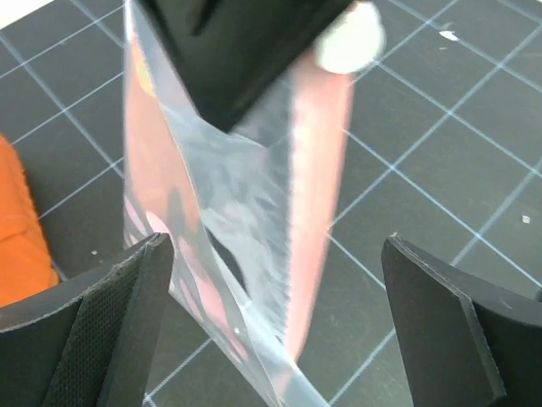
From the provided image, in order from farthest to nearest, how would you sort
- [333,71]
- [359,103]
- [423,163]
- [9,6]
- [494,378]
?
[9,6]
[359,103]
[423,163]
[333,71]
[494,378]

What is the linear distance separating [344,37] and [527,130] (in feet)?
1.449

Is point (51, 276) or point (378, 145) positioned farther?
point (378, 145)

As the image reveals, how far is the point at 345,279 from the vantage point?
0.375 metres

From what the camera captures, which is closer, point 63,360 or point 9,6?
point 63,360

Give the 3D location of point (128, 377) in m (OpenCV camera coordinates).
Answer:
(-0.039, 0.047, 0.111)

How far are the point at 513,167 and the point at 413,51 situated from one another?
18.9 centimetres

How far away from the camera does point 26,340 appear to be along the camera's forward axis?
67 millimetres

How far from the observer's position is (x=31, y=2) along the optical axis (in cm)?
57.2

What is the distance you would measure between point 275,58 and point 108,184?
385mm

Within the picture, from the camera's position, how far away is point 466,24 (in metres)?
0.513

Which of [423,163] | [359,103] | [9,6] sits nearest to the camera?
[423,163]

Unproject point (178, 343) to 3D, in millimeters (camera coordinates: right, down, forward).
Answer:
(-82, 123, 359)

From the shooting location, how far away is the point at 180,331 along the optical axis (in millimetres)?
364

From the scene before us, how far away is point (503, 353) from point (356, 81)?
449 mm

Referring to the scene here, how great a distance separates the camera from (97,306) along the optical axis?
92mm

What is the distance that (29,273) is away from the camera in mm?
332

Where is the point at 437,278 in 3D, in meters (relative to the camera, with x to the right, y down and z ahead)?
(0.042, 0.019, 0.101)

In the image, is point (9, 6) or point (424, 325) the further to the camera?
point (9, 6)

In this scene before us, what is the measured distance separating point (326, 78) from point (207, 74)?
0.107ft

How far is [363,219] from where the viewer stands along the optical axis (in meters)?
0.400

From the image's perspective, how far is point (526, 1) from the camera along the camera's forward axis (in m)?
0.527

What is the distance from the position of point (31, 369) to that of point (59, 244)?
1.250 feet
